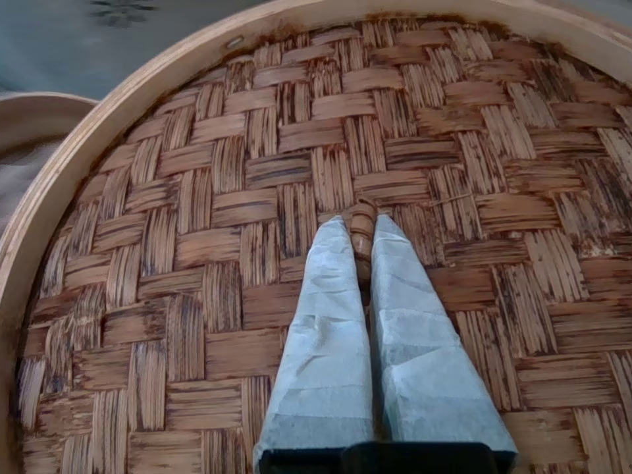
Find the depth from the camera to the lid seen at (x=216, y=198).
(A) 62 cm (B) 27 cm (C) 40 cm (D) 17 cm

D

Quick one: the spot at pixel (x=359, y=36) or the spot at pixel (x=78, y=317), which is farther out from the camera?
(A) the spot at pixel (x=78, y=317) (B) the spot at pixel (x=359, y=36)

B

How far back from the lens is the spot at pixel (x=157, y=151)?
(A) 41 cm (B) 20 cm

B

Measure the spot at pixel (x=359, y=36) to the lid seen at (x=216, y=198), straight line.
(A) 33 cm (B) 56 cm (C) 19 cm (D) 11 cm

D

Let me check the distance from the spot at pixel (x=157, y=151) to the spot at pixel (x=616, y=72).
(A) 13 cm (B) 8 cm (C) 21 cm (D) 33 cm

C

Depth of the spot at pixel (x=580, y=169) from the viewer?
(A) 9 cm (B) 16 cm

B

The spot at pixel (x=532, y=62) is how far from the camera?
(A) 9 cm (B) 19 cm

B

